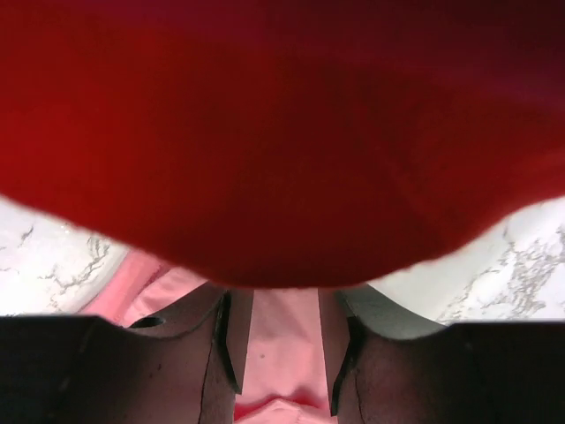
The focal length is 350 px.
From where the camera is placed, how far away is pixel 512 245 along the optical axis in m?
0.17

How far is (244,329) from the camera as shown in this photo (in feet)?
0.39

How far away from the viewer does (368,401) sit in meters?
0.06

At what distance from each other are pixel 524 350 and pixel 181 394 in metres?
0.05

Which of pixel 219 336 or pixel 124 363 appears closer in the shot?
pixel 124 363

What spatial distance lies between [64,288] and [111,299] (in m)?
0.02

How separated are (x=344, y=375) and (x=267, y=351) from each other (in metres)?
0.12

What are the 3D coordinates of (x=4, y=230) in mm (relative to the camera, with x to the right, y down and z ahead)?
(-109, 7, 132)

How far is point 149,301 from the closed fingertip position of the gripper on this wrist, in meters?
0.07

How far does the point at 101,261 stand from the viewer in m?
0.14

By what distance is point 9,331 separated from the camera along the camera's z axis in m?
0.03

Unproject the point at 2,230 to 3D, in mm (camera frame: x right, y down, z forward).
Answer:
(-110, 7, 131)

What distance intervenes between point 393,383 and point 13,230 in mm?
147

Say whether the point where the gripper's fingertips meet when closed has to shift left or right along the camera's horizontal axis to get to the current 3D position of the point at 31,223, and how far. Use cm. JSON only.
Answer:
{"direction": "left", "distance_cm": 9.7}

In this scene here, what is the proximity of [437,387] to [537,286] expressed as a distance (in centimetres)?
19.2

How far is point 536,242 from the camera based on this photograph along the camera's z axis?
0.571 ft

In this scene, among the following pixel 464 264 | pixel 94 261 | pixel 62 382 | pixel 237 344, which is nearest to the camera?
pixel 62 382

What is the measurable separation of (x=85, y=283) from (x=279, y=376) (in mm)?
114

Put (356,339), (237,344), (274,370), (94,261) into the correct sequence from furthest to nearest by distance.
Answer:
(274,370)
(94,261)
(237,344)
(356,339)

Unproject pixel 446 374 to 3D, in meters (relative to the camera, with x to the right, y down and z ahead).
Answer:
(0.017, 0.017, 0.036)

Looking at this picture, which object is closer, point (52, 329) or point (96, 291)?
point (52, 329)

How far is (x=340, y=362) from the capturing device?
0.08 metres

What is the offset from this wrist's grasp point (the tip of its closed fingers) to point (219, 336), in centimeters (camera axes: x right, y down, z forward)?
(-1.3, 0.8, -7.4)

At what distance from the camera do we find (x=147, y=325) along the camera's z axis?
2.61 inches

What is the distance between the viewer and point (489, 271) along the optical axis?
177 mm

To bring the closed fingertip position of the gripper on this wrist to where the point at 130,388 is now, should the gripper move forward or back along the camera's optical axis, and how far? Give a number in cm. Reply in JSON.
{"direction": "back", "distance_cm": 10.8}

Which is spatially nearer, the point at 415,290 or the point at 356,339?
the point at 356,339
